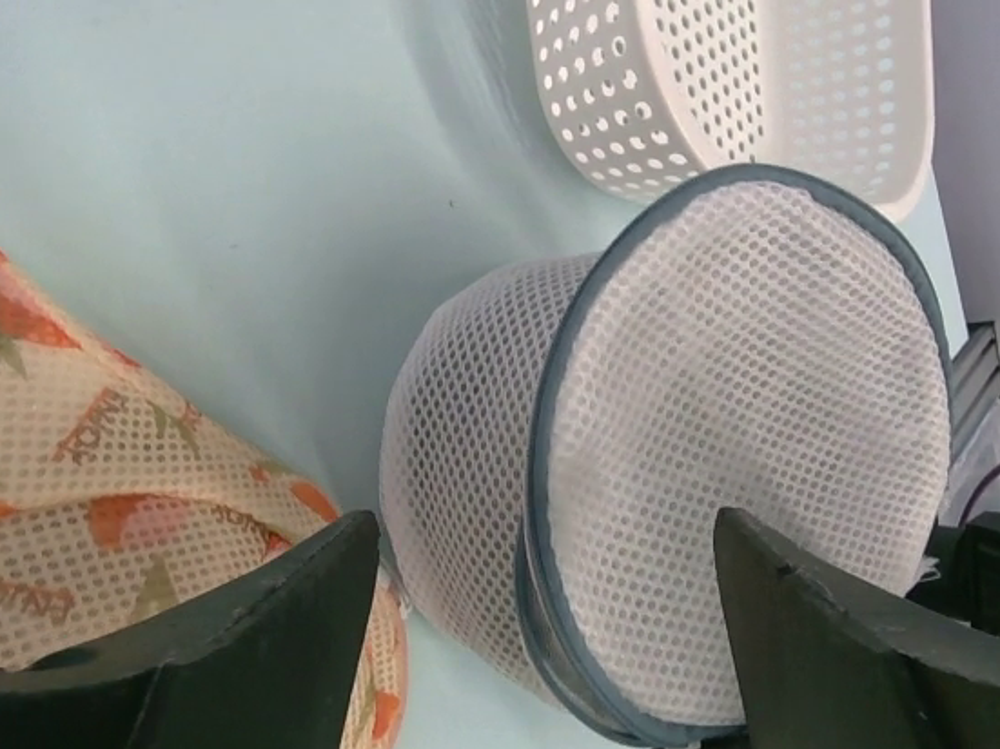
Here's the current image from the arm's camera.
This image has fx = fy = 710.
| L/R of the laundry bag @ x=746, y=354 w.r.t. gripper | right |
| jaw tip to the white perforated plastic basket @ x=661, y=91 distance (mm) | 171 |
